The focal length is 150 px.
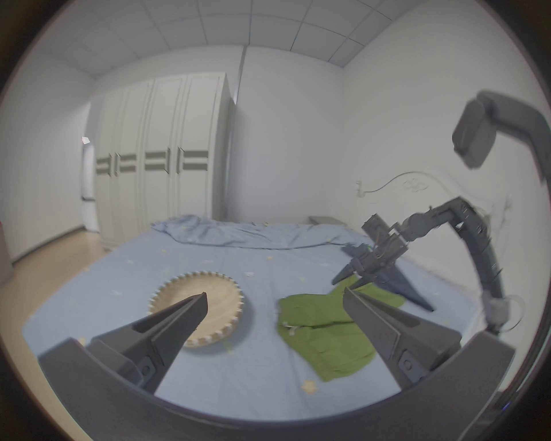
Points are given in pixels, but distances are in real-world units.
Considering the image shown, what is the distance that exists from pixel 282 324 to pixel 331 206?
6.480 feet

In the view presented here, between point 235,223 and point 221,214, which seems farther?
point 221,214

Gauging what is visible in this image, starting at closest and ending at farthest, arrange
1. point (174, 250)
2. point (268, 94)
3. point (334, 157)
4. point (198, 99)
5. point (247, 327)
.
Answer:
point (247, 327) < point (174, 250) < point (198, 99) < point (268, 94) < point (334, 157)

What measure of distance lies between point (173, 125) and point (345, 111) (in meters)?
2.123

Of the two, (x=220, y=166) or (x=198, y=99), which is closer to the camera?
(x=198, y=99)

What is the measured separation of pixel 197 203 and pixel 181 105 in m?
0.983

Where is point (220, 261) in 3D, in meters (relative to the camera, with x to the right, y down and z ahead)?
(-0.276, 0.206, 0.703)

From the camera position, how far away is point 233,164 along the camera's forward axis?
174.5 cm

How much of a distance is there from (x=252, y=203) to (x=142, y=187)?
4.220ft

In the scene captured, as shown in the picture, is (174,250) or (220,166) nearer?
(174,250)

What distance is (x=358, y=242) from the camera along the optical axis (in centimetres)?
116.0

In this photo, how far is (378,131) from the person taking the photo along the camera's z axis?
1.175m

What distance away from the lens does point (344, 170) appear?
1.789 meters

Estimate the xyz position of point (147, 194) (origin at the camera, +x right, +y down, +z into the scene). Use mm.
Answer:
(-1280, -261, 1186)

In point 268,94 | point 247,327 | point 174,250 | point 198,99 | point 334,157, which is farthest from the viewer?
point 334,157

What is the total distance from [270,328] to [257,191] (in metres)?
1.685

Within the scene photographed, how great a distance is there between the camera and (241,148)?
1.706 m

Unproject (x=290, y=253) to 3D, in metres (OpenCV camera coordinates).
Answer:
(0.092, 0.198, 0.887)

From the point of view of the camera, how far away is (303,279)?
0.636 m

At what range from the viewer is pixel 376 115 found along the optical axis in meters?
1.149

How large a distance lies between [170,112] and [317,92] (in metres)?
1.826

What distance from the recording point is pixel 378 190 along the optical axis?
1219 millimetres

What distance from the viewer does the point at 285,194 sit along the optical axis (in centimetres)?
196.2
